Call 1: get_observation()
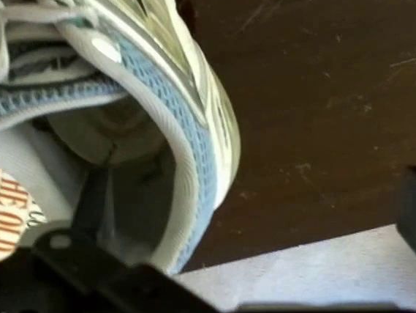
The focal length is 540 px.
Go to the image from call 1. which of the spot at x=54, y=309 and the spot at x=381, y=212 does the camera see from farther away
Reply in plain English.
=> Checking the spot at x=54, y=309 against the spot at x=381, y=212, the farther from the camera turns out to be the spot at x=381, y=212.
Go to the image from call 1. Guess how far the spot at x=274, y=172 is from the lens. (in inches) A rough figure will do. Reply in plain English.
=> The picture puts the spot at x=274, y=172 at a depth of 18 inches.
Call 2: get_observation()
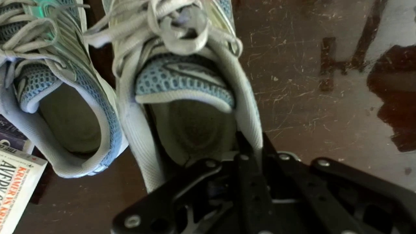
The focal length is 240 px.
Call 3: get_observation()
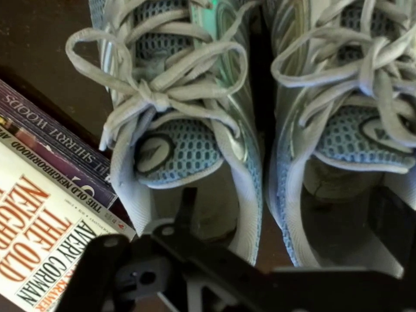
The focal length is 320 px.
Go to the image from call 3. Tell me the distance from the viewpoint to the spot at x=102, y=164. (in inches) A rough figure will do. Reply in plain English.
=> From the lens, the spot at x=102, y=164 is about 10 inches away.
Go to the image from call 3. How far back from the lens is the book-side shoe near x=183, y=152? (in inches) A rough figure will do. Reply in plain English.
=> In camera coordinates, the book-side shoe near x=183, y=152 has a depth of 6 inches.
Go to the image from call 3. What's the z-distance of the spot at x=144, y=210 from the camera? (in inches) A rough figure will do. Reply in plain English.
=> Seen from the camera, the spot at x=144, y=210 lies at a depth of 7 inches.
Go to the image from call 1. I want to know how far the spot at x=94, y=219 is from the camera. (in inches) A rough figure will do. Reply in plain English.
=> The camera is separated from the spot at x=94, y=219 by 5 inches.
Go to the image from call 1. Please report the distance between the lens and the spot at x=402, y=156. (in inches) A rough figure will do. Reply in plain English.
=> The depth of the spot at x=402, y=156 is 18 inches.
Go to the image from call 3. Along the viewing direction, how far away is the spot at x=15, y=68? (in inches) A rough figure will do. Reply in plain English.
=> By my estimate, the spot at x=15, y=68 is 10 inches from the camera.
